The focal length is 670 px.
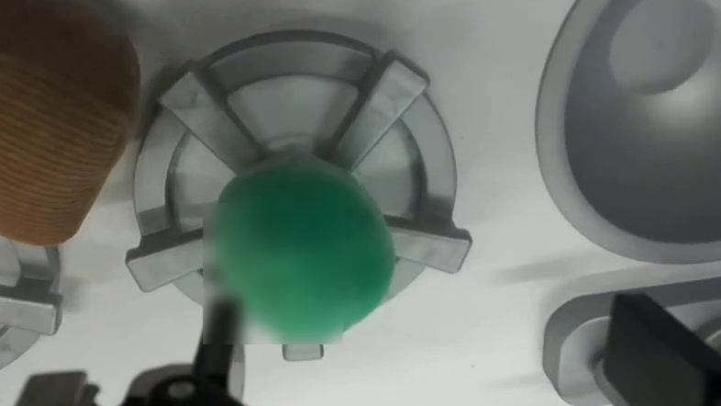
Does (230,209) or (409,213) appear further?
(409,213)

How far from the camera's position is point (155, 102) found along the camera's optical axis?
256 mm

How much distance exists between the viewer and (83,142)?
20.0cm

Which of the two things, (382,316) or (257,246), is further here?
(382,316)

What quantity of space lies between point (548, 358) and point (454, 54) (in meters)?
0.147

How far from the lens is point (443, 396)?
1.107ft

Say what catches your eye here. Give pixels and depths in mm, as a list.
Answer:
- green sponge [309,251]: 196 mm
- burner [382,107]: 246 mm
- brown toy [32,112]: 189 mm
- sink [648,168]: 292 mm

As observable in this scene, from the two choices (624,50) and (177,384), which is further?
(624,50)

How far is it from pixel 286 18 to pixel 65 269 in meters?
0.143

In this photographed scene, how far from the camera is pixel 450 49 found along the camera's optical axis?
0.262 metres

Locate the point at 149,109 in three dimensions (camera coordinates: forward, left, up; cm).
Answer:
(25.7, 8.2, 3.6)

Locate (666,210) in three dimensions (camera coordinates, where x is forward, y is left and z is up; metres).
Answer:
(0.297, -0.129, -0.004)

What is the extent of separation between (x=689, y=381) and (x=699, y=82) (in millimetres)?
186

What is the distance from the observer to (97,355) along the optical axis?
0.305 m

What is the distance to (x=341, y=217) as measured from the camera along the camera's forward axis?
0.203 metres

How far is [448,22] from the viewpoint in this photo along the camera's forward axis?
0.258 m

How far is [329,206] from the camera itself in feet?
0.665

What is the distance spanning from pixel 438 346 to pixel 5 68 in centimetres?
22.1
